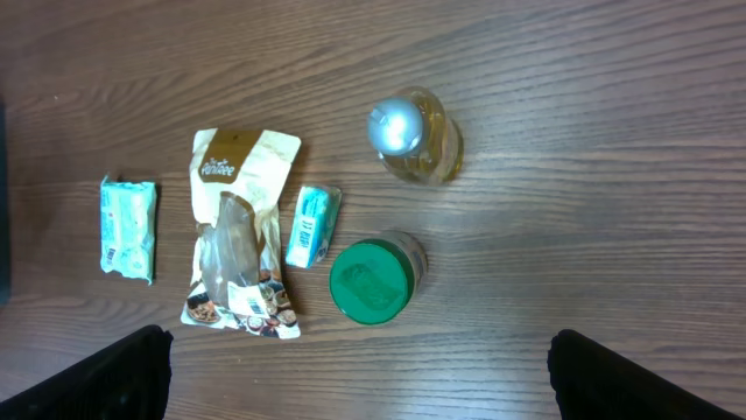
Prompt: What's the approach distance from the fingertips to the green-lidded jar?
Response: Approximately 17.5 cm

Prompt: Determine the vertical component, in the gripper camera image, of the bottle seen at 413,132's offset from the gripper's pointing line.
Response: 2.5 cm up

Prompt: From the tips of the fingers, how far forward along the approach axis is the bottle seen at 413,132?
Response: Approximately 12.6 cm

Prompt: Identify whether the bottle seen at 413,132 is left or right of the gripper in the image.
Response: Right

